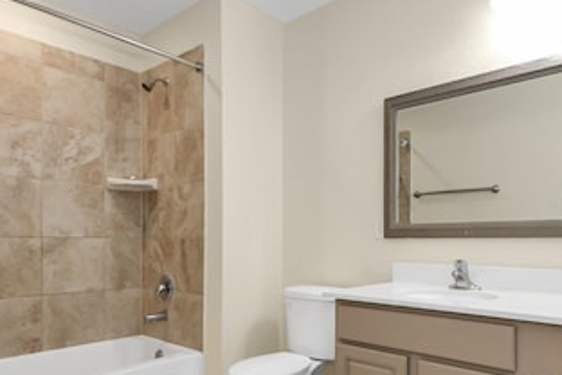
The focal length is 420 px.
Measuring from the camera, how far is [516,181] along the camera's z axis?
1.66 m

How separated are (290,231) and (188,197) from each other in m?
0.63

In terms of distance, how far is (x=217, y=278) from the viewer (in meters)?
2.36

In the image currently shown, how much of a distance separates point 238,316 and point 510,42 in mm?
1916

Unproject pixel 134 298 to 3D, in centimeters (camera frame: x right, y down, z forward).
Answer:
(-93, 75, 291)

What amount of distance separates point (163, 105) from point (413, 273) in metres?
1.88

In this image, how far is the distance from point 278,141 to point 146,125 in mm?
926

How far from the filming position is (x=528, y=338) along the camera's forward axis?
43.6 inches

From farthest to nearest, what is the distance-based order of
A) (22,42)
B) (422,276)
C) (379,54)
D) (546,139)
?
(22,42), (379,54), (422,276), (546,139)

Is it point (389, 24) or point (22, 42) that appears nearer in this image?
point (389, 24)

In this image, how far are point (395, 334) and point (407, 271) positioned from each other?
56 centimetres

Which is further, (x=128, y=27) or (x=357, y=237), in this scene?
(x=128, y=27)

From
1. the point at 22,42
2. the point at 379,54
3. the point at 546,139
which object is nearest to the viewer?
the point at 546,139

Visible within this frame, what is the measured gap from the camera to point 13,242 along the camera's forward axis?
2.52 metres

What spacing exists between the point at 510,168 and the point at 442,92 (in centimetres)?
48

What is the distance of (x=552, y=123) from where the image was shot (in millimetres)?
1579

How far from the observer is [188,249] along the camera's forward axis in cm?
256

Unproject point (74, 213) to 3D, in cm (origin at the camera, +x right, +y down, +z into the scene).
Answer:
(-119, 18, 272)

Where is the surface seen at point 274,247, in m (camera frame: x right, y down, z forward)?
(-0.01, 0.38, 2.61)

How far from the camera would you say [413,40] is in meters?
2.07

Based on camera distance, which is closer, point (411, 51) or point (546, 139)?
point (546, 139)

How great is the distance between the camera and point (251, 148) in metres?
2.55

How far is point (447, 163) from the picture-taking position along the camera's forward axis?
6.28 ft
